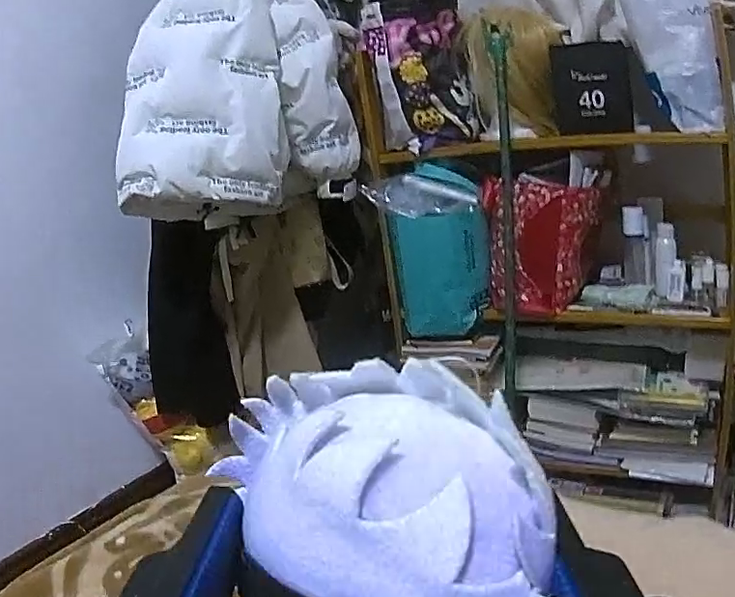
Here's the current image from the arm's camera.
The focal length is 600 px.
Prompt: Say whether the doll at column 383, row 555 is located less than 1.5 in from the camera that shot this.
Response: No

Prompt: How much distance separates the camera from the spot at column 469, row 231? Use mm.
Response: The camera is 1085 mm from the spot at column 469, row 231.

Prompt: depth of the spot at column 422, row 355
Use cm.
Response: Roughly 120 cm.

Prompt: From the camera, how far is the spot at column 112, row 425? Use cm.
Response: Depth: 133 cm.

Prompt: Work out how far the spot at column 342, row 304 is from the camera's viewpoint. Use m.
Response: That's 1.34 m.

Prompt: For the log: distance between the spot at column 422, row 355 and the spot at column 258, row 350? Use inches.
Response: approx 14 in

